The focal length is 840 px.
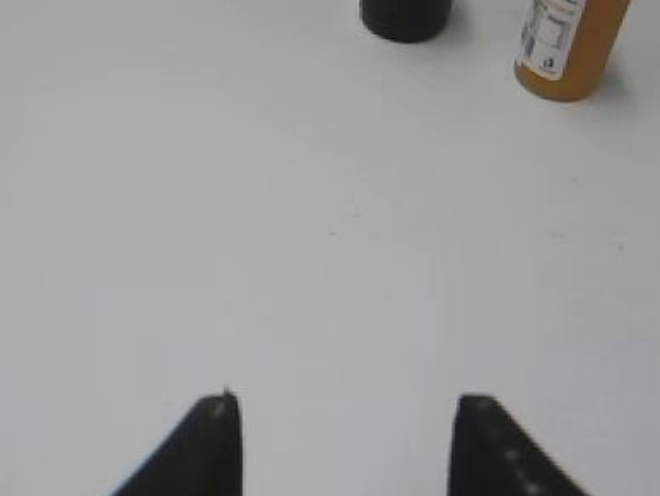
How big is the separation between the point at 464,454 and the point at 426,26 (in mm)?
465

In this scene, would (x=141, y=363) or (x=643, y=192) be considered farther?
(x=643, y=192)

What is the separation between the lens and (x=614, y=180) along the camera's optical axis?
1.572 ft

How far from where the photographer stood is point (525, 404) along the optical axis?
38.6 cm

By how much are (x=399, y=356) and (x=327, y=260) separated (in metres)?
0.07

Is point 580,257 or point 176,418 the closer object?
point 176,418

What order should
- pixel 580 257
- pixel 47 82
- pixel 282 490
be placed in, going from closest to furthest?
pixel 282 490, pixel 580 257, pixel 47 82

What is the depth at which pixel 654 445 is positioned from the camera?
37.7 cm

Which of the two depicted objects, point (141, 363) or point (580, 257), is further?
point (580, 257)

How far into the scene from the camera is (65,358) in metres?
0.39

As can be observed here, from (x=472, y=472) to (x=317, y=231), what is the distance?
34.3 centimetres

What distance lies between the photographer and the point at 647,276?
43.7cm

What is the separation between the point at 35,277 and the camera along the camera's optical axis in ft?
1.36

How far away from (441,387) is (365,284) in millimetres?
67

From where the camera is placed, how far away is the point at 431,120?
50.2cm

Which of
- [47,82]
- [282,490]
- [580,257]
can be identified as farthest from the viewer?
[47,82]

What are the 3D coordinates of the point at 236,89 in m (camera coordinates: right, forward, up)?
(-0.057, 0.509, 0.096)

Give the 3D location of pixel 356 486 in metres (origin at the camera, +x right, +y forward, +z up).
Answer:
(0.011, 0.357, -0.101)

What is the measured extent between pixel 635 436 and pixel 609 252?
107 mm

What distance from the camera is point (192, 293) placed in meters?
0.41

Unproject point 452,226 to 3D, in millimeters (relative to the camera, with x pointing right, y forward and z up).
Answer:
(66, 451, 12)

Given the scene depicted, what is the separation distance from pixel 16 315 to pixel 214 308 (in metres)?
0.09

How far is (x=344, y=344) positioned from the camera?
0.40 m
